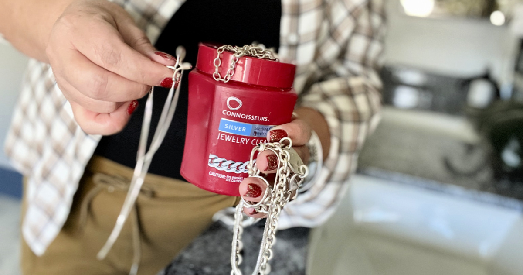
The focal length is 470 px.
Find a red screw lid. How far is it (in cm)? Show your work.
Location: (246, 68)
Edges: (198, 56), (293, 78)
Size in pixels = sqrt((293 - 198)^2 + (78 - 56)^2) = 98 px
Real size: about 6.4 cm
Depth = focal length * real size / size in pixels = 470 * 6.4 / 98 = 30.7 cm
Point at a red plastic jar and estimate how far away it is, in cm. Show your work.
Location: (232, 116)
Edges: (199, 186), (259, 58)
Size in pixels = sqrt((259 - 199)^2 + (186 - 58)^2) = 141 px
Real size: about 9.4 cm
Depth = focal length * real size / size in pixels = 470 * 9.4 / 141 = 31.3 cm
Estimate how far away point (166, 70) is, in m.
0.304
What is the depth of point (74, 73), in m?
0.296
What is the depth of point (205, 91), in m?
0.311
